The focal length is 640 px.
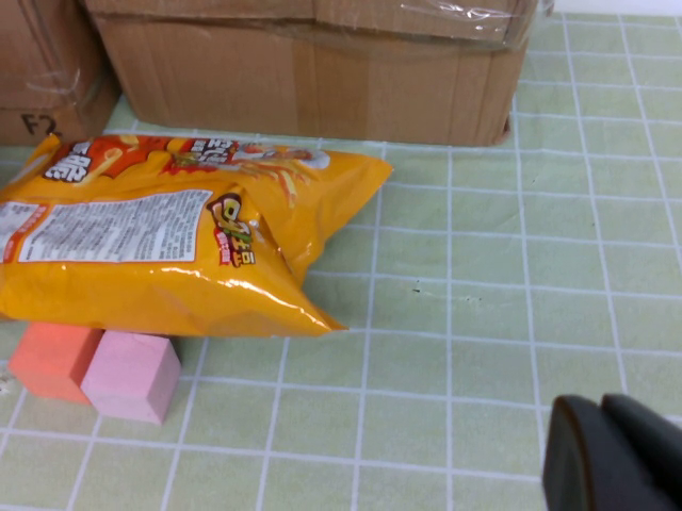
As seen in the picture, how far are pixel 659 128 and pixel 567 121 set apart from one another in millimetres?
65

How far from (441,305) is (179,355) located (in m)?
0.157

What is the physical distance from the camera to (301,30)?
1.296 feet

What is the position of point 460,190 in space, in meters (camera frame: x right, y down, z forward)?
(0.084, -0.055, 0.443)

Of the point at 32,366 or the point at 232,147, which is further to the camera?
the point at 232,147

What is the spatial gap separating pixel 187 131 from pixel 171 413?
0.733 ft

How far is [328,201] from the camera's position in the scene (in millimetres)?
362

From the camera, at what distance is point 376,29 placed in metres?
0.381

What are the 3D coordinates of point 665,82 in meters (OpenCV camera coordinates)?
(0.252, -0.145, 0.502)

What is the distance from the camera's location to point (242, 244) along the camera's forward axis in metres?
0.304

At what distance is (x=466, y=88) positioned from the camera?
0.420 m

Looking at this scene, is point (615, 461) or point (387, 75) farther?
point (387, 75)

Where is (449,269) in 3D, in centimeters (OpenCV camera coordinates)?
(6.9, 0.0, 40.4)

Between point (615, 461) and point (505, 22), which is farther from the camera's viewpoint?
point (505, 22)

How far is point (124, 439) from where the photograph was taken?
346mm

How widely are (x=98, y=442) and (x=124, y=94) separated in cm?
28.0

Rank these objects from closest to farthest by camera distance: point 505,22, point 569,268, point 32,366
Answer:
1. point 32,366
2. point 505,22
3. point 569,268

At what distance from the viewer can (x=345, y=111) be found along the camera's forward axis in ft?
1.470

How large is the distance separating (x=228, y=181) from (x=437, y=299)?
147mm

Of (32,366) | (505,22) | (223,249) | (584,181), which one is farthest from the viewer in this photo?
(584,181)

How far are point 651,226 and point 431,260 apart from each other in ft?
0.479

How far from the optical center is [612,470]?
8.8 centimetres

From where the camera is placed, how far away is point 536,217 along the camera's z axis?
42.7 cm
